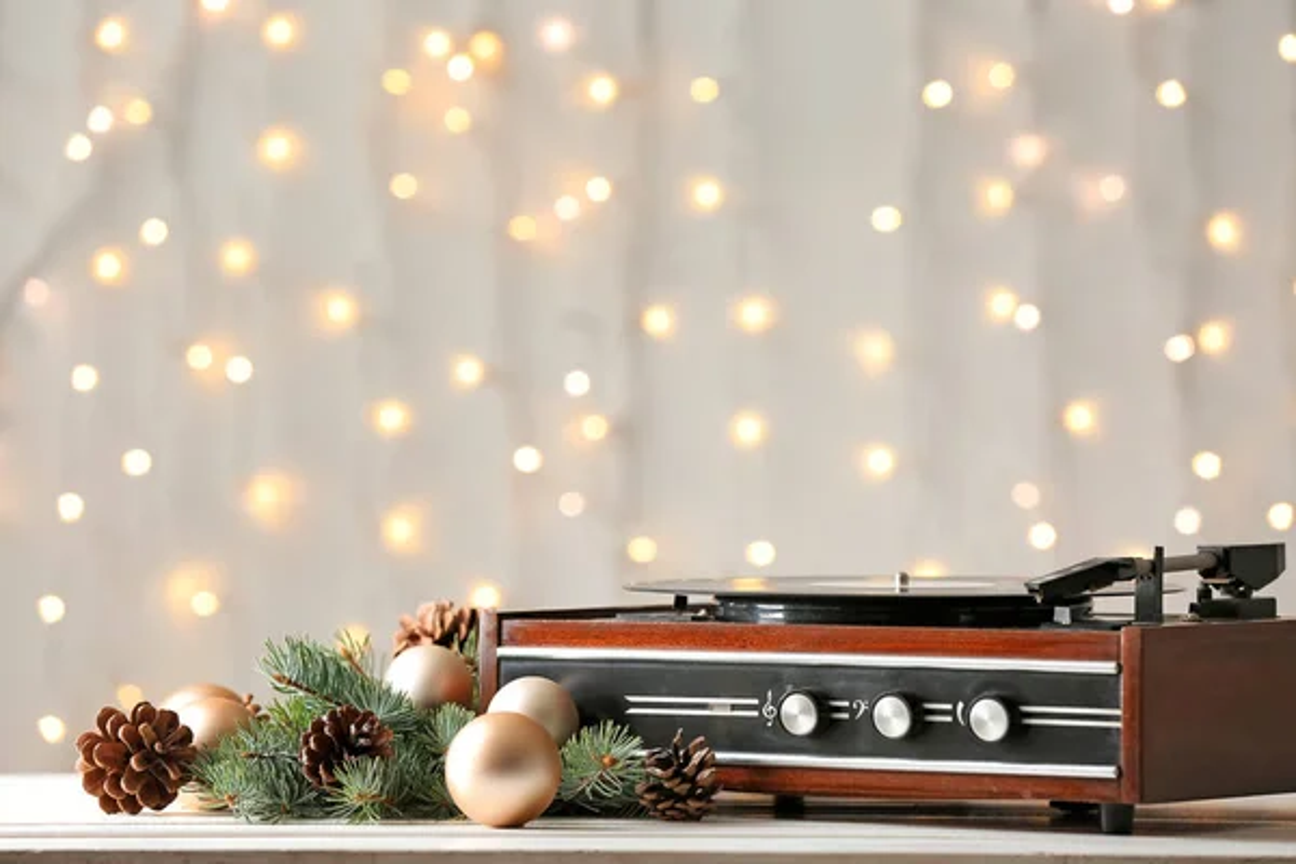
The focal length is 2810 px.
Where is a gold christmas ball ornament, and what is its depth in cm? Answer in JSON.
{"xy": [502, 770], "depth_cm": 145.6}
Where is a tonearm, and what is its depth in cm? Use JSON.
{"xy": [1150, 579], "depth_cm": 146.6}
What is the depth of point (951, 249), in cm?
186.8
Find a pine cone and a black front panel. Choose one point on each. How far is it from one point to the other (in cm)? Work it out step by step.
Pine cone: pixel (135, 759), depth ≈ 152.1 cm
Black front panel: pixel (849, 709), depth ≈ 147.7 cm
Difference across the image ≈ 38.5 cm
Depth difference = 152.1 - 147.7 = 4.4 cm
Distance = sqrt(difference across the image^2 + depth difference^2) = sqrt(38.5^2 + 4.4^2) = 38.8 cm
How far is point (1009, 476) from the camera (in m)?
1.852
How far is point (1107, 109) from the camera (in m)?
1.856
